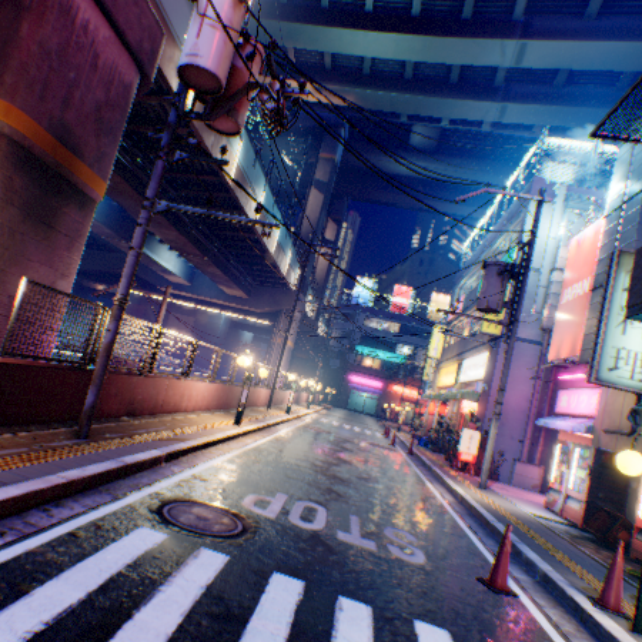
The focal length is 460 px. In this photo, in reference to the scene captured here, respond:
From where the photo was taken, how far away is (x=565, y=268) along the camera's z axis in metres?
19.0

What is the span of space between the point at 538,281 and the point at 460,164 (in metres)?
27.8

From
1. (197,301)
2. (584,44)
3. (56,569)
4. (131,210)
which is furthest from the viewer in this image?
(197,301)

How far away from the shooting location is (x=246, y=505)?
6731 millimetres

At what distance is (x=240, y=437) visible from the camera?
43.1 feet

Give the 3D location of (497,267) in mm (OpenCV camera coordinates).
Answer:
(5612, -1697, 15448)

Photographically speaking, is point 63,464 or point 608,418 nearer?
point 63,464

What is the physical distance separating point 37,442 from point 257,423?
34.7 ft

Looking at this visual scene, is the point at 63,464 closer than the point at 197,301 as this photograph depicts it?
Yes

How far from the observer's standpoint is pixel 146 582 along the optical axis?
3732mm

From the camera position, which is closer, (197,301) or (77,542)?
(77,542)

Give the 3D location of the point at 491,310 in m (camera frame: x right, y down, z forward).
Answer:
(5.50, -0.32, 15.59)

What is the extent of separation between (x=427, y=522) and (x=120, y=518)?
608 centimetres

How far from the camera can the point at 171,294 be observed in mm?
41083

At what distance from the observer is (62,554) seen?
3782 millimetres

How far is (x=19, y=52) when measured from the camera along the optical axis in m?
7.39

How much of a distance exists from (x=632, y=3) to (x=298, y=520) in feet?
102

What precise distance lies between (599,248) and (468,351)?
10.1m

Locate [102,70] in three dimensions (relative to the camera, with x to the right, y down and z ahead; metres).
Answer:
(-4.57, -5.18, 9.23)

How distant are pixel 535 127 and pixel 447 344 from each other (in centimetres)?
1759

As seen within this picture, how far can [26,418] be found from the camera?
22.5 ft

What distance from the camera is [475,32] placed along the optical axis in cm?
2741

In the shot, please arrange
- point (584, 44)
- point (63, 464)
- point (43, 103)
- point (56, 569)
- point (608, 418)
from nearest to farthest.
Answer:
point (56, 569) → point (63, 464) → point (43, 103) → point (608, 418) → point (584, 44)
